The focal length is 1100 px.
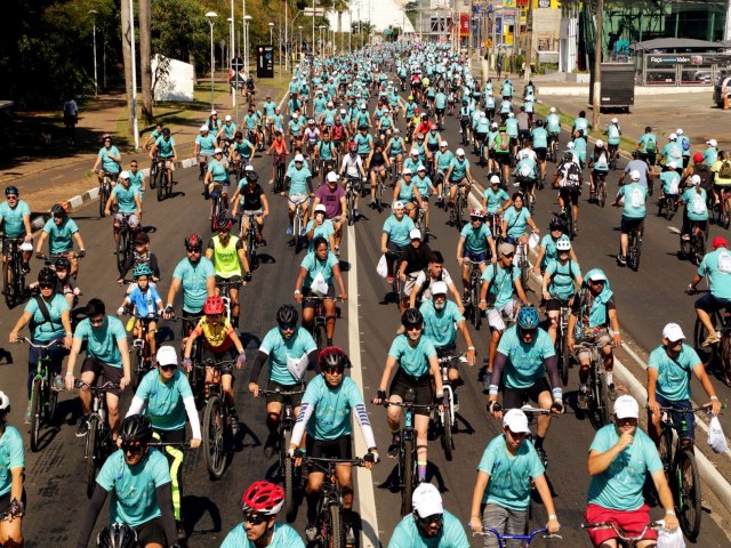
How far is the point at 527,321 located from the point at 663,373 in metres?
1.57

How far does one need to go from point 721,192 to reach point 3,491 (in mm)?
22745

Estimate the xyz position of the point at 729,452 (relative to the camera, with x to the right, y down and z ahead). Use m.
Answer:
(4.15, 2.04, 12.52)

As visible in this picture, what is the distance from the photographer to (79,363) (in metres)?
16.0

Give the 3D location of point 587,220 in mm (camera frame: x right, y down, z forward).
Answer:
(5851, -1399, 28875)

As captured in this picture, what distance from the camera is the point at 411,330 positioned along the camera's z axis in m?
10.9

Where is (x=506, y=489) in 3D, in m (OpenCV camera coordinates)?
(1.08, 1.65, 8.41)

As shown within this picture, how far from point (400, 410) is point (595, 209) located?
20736 mm

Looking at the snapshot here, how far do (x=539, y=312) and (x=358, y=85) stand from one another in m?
45.0

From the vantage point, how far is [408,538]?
23.1 ft

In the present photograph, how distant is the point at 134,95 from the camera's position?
4441 centimetres

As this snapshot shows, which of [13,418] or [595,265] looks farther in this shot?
[595,265]

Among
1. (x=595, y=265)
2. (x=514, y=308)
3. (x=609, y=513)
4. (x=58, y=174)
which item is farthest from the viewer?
(x=58, y=174)

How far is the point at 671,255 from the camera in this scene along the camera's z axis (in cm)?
2453

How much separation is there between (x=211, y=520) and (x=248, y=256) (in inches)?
483

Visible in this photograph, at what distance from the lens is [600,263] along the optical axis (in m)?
23.5

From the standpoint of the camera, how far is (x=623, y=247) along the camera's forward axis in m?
22.5

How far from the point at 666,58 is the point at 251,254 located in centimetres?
6057

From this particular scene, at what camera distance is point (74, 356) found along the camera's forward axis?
11.5 m

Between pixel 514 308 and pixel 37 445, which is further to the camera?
pixel 514 308

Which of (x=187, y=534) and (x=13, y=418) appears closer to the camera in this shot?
(x=187, y=534)

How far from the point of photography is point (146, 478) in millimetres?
8031

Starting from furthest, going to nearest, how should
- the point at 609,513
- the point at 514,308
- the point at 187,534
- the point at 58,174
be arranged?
1. the point at 58,174
2. the point at 514,308
3. the point at 187,534
4. the point at 609,513
